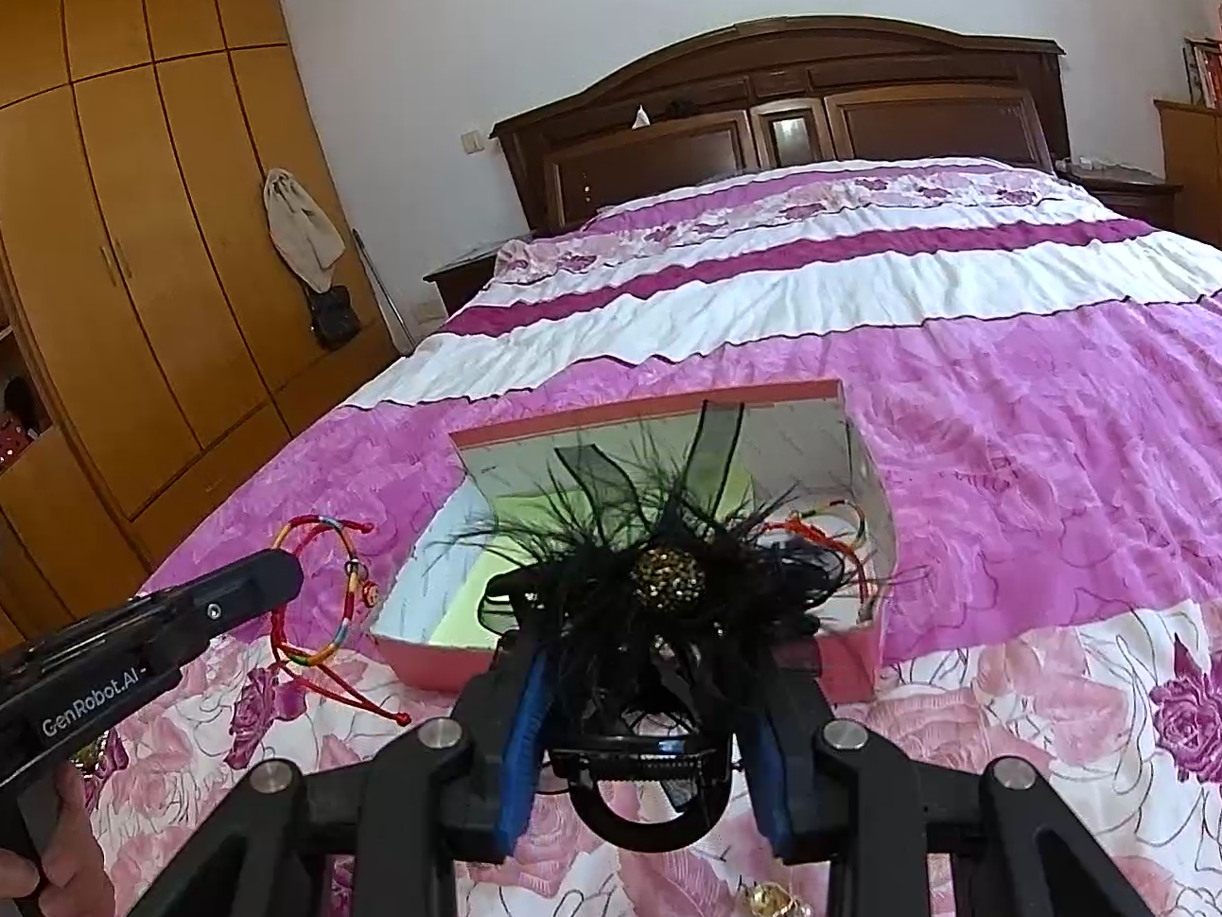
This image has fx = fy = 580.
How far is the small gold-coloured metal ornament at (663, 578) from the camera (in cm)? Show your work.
Actual size ≈ 1.5 cm
Edges: (632, 575), (704, 584)
Size in the image = √((704 − 632)² + (584 − 575)²) = 73 px
Depth = focal length × actual size / size in the image = 580 × 1.5 / 73 = 11.9 cm
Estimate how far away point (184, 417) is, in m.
1.516
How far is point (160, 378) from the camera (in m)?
1.409
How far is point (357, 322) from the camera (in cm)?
219.4
